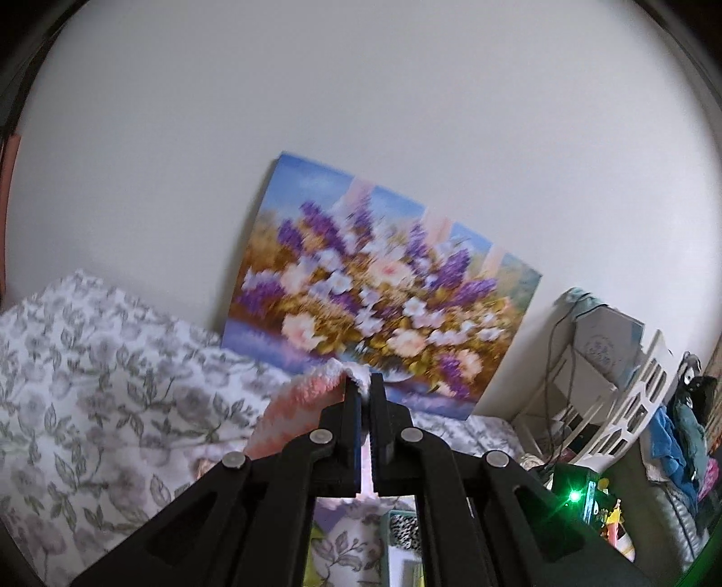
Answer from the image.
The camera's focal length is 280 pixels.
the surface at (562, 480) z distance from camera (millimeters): 125
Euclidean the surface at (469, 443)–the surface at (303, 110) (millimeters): 781
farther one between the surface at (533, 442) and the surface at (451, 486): surface at (533, 442)
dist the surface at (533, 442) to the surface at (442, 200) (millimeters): 704
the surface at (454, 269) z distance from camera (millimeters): 516
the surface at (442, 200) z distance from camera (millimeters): 485
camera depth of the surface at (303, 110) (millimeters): 409
